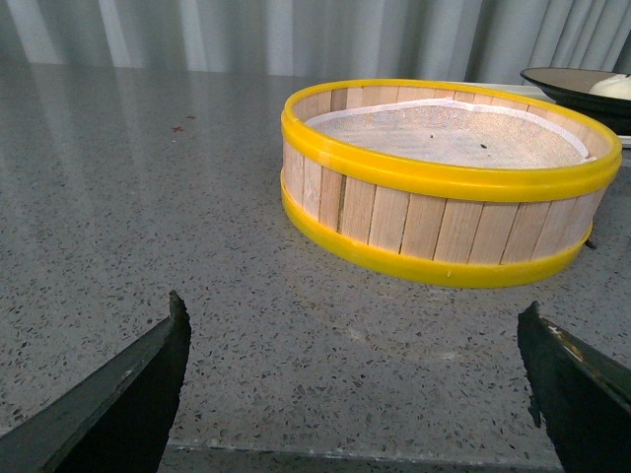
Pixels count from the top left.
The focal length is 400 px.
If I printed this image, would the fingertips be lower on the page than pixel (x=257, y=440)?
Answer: no
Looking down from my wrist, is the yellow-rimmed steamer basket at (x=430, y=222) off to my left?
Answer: no
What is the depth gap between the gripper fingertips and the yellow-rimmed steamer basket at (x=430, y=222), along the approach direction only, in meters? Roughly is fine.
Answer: 0.10 meters
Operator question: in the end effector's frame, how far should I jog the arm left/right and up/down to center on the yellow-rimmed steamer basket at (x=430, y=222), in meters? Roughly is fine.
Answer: right by 0.05 meters, then down by 0.02 meters
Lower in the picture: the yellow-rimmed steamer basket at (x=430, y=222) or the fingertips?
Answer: the fingertips
